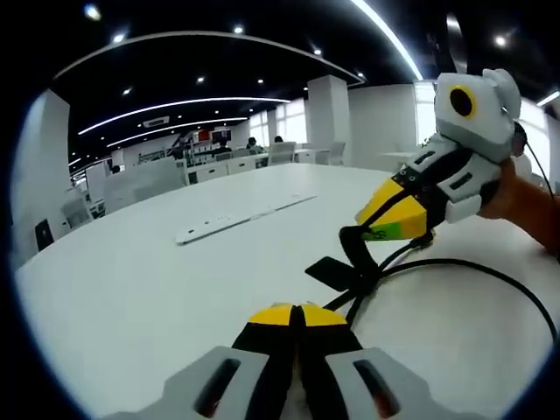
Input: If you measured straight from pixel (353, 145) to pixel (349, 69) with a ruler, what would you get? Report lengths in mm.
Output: About 2241 millimeters.
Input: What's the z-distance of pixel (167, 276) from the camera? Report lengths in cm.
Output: About 16.6 centimeters.
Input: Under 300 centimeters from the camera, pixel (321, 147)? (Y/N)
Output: N.
